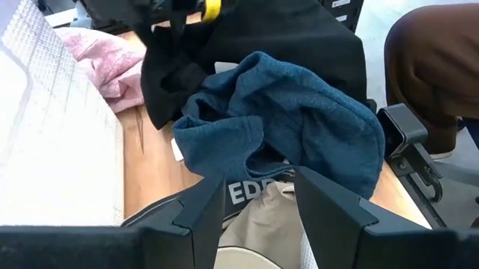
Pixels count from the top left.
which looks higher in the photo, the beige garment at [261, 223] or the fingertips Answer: The fingertips.
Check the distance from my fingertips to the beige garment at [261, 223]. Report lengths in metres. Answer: 0.116 m.
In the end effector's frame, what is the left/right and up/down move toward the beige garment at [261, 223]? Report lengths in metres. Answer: Right by 0.007 m / down by 0.087 m.
